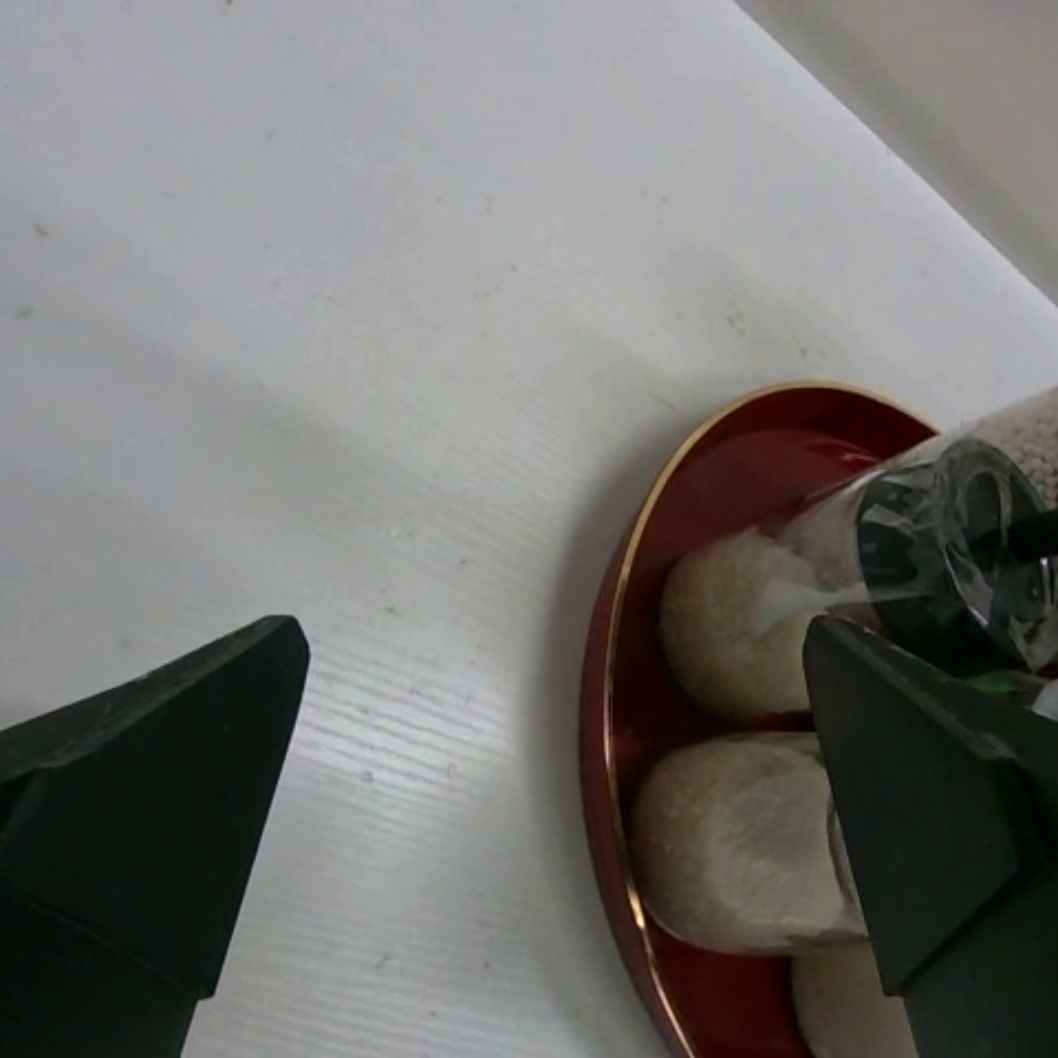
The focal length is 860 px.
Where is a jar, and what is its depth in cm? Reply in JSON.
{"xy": [735, 847], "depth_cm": 23.3}
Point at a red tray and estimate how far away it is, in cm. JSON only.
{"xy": [783, 441], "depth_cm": 36.3}
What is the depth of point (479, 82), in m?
0.33
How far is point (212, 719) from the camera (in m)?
0.12
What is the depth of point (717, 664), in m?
0.27
